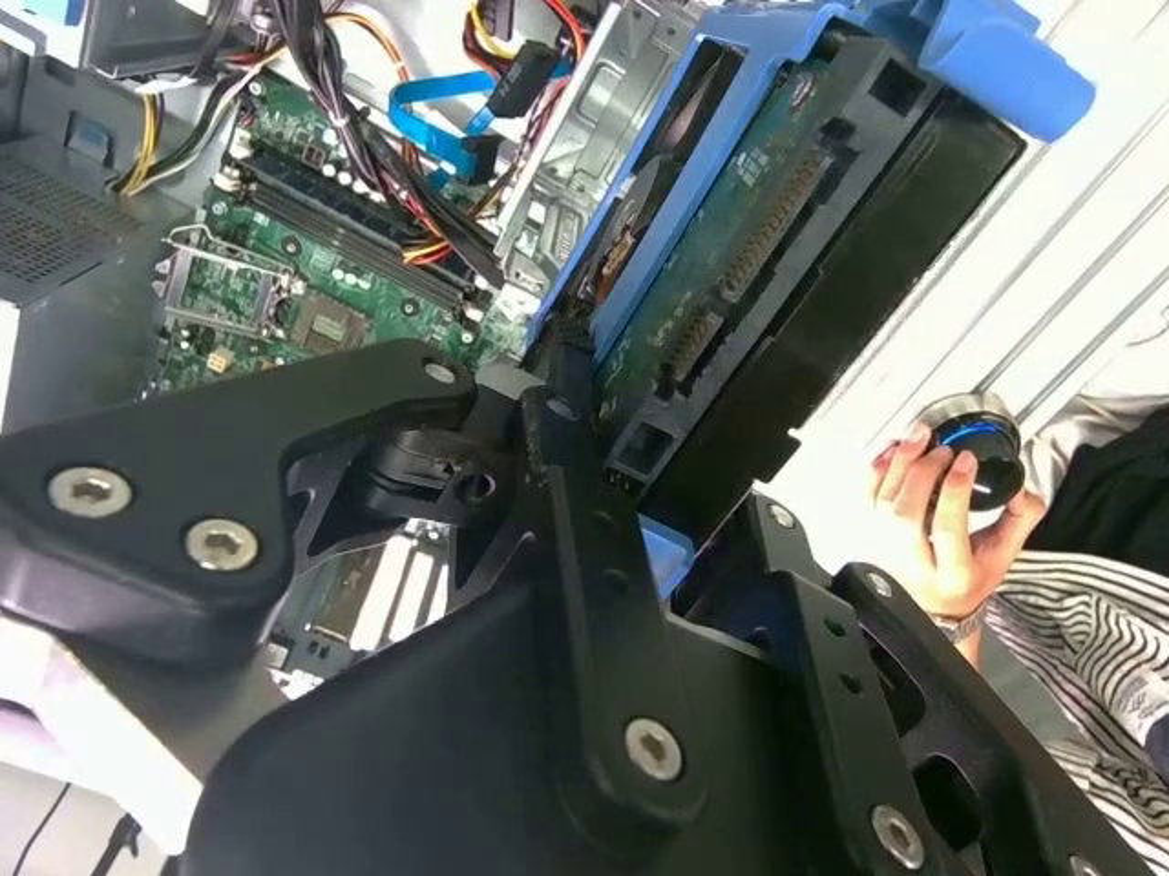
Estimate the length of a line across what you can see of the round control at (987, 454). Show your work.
Actual span: about 7.5 cm
Edge pixels: (948, 397), (1015, 496)
Span in the image = sqrt((1015 - 948)^2 + (496 - 397)^2) = 120 px
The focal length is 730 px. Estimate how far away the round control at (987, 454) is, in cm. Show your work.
Depth = focal length * actual span / span in the image = 730 * 7.5 / 120 = 45.6 cm
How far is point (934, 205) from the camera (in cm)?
9.4
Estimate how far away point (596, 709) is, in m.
0.063
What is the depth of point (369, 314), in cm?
44.4
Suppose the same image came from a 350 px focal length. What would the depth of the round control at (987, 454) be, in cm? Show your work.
Depth = focal length * actual span / span in the image = 350 * 7.5 / 120 = 21.9 cm
